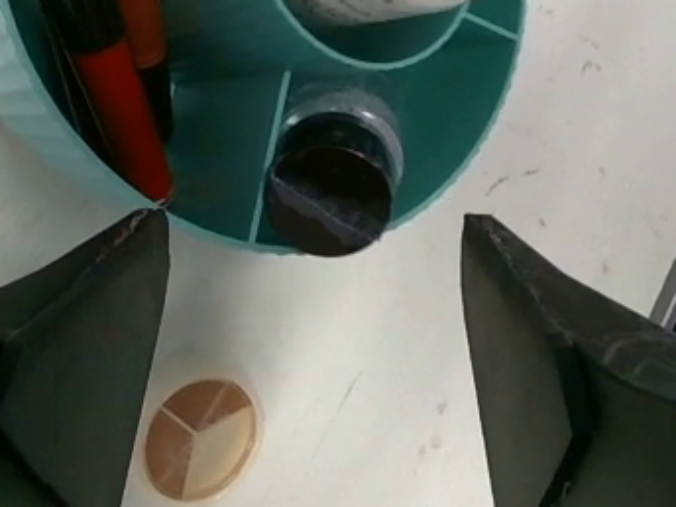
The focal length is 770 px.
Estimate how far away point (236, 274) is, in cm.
28.2
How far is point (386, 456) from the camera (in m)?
0.322
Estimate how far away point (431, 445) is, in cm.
33.5
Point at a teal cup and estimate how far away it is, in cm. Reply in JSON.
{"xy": [20, 57], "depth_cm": 14.7}
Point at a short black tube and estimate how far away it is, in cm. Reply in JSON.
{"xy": [331, 179], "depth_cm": 17.6}
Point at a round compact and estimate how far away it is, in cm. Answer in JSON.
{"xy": [201, 439], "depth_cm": 25.9}
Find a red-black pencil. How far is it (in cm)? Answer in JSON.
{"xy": [124, 114], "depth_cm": 18.1}
